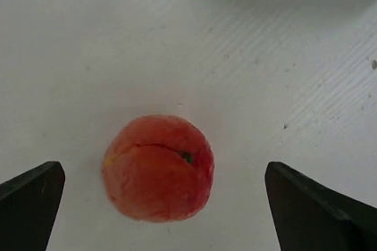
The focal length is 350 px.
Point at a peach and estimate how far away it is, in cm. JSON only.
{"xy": [158, 181], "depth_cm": 18.6}
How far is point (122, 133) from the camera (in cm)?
20.8
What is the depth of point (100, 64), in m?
0.225
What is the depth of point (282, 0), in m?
0.220
